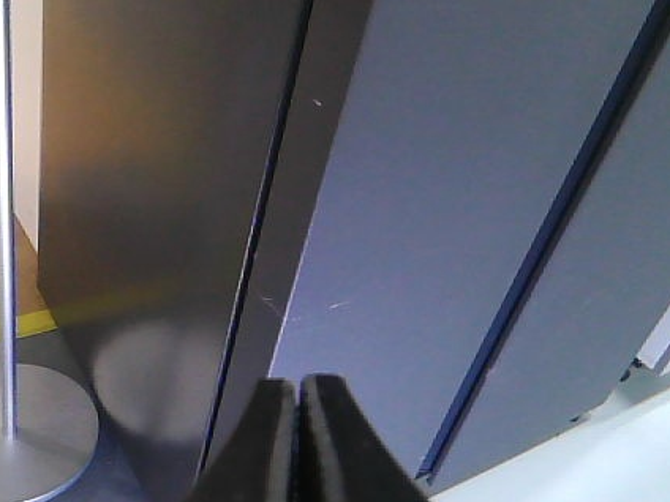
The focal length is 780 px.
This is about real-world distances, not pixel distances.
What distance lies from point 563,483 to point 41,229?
1.039 metres

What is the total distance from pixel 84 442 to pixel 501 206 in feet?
2.496

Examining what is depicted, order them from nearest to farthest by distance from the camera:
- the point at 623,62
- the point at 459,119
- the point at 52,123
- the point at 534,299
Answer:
1. the point at 459,119
2. the point at 623,62
3. the point at 534,299
4. the point at 52,123

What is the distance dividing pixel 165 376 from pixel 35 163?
0.593 m

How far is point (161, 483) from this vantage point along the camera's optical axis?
43.67 inches

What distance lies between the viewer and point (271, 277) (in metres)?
0.755

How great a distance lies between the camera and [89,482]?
3.913ft

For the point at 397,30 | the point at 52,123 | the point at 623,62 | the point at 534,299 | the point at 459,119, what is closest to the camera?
the point at 397,30

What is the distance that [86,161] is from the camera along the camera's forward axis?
1.112 metres

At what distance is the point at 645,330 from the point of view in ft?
4.639

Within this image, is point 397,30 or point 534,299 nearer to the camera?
point 397,30

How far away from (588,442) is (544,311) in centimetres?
57.1

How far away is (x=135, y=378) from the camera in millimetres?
1114

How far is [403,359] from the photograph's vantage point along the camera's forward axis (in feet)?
3.134

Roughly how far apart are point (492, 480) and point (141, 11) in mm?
1008

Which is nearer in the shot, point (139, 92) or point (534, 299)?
point (139, 92)

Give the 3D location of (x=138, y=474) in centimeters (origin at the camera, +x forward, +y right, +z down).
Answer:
(118.2, -29.9, 34.0)

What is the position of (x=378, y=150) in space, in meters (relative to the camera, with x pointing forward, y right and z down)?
(0.678, 0.038, -0.087)

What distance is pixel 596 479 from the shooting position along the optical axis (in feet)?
4.855

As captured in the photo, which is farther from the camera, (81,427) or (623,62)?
(81,427)

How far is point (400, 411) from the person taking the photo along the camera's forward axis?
104.5 centimetres

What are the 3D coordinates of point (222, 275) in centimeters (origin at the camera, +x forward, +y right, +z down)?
(83.1, -12.1, 2.6)

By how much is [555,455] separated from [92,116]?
1033 millimetres
